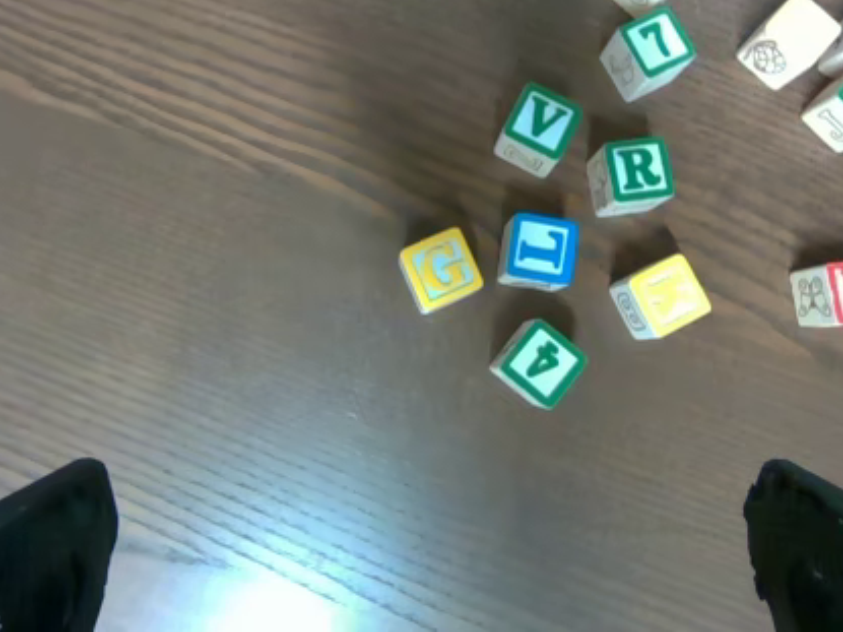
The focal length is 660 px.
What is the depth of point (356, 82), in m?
0.342
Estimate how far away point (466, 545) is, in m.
0.311
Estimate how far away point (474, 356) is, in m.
0.324
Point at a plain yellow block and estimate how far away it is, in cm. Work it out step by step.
Pixel: (441, 269)
Opposite edges: (409, 284), (472, 256)
Size in pixels = sqrt((472 - 409)^2 + (284 - 256)^2) = 69 px
Actual size: about 3.1 cm
Distance = focal length * actual size / size in pixels = 660 * 3.1 / 69 = 29.7 cm
